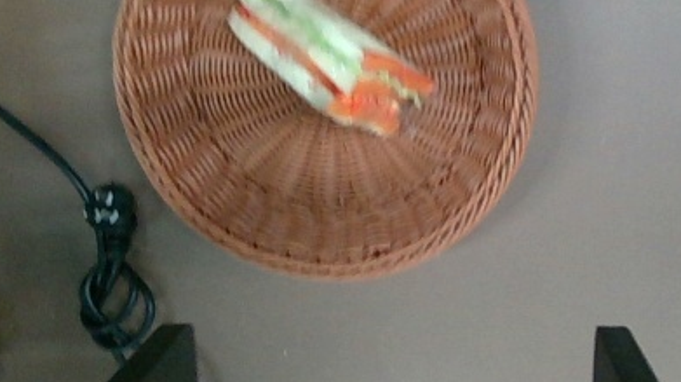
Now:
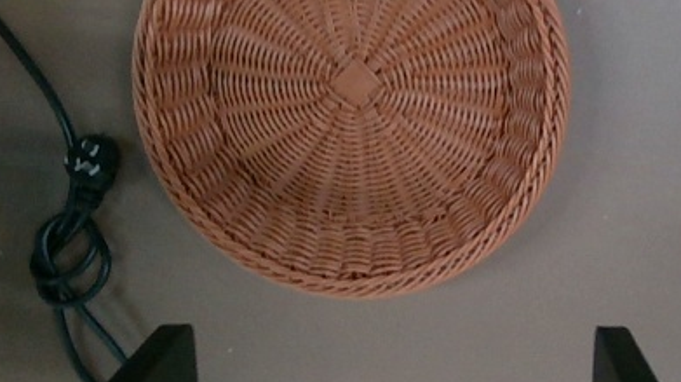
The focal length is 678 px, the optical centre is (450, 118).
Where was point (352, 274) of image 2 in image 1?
[375, 253]
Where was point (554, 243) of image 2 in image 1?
[561, 176]
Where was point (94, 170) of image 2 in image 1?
[114, 216]
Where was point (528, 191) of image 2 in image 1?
[517, 132]
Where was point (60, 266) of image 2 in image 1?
[108, 313]
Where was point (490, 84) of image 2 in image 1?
[458, 41]
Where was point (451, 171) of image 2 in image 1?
[444, 133]
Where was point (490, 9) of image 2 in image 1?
out of view
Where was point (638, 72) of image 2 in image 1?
out of view
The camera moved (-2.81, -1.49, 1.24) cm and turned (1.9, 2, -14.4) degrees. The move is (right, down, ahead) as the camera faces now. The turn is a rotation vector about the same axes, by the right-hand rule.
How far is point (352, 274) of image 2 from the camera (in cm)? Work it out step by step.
Match in image 1: (375, 253)
Lens distortion: small
Corrected for the turn = (375, 253) rotated by (-1.9, -2, 14.4) degrees = (316, 251)
Parallax in x = 316 - 352 = -36 px
Pixels from centre = 316 - 450 = -134 px
Depth = (focal length × move right - pixels from centre × move ahead) / parallax = (678 × (-2.81) - (-134) × 1.24) / (-36) = (-1905.18 - (-166.16)) / (-36) = -1739.02 / (-36) = 48.3 cm
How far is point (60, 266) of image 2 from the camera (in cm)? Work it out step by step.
Match in image 1: (108, 313)
Lens distortion: small
Corrected for the turn = (108, 313) rotated by (-1.9, -2, 14.4) degrees = (33, 244)
Parallax in x = 33 - 60 = -27 px
Pixels from centre = 33 - 450 = -417 px
Depth = (focal length × move right - pixels from centre × move ahead) / parallax = (678 × (-2.81) - (-417) × 1.24) / (-27) = (-1905.18 - (-517.08)) / (-27) = -1388.1 / (-27) = 51.4 cm
